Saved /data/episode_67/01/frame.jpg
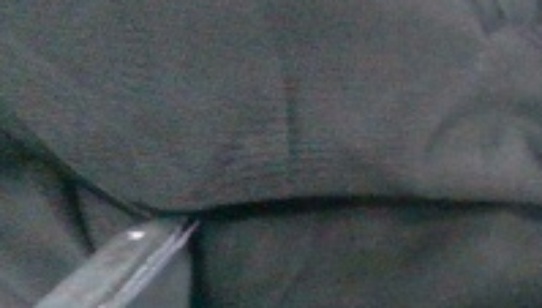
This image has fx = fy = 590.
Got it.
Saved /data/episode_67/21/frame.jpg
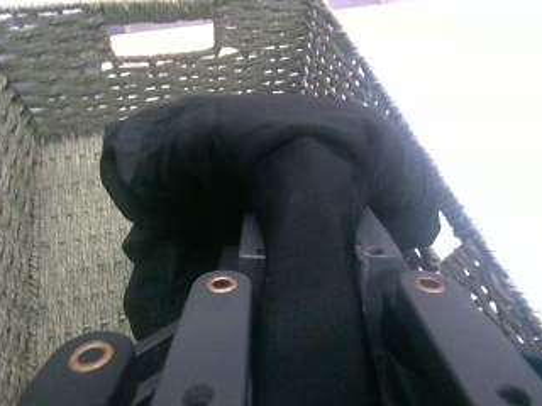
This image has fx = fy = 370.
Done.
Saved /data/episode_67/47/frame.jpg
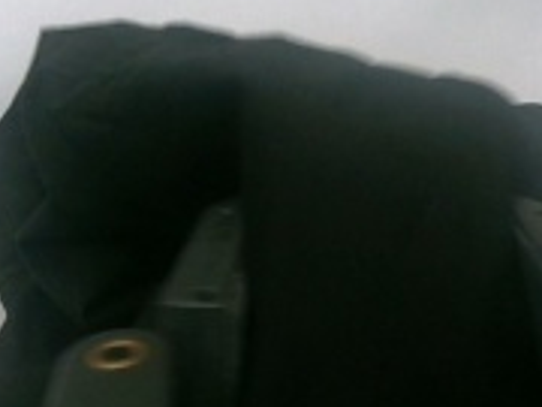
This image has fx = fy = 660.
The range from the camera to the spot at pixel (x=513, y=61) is 255 mm.
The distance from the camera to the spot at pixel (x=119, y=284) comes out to 135 mm.
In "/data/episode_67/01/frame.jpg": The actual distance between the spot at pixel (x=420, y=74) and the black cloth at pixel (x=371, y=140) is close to 13 mm.
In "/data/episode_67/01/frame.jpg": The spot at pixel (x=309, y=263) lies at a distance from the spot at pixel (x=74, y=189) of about 42 mm.
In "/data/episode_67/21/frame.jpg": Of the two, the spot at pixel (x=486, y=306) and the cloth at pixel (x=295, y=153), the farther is the spot at pixel (x=486, y=306).
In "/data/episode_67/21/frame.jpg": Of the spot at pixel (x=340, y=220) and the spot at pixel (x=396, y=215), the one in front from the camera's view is the spot at pixel (x=340, y=220).
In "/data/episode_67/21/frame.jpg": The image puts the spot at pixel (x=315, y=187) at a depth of 90 mm.
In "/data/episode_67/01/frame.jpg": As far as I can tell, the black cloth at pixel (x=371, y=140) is 88 mm from the camera.
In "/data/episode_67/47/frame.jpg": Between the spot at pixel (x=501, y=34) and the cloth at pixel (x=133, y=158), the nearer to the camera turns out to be the cloth at pixel (x=133, y=158).
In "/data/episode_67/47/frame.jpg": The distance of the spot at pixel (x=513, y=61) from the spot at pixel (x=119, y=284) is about 190 mm.
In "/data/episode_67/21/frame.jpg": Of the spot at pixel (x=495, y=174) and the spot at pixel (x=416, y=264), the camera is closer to the spot at pixel (x=416, y=264).
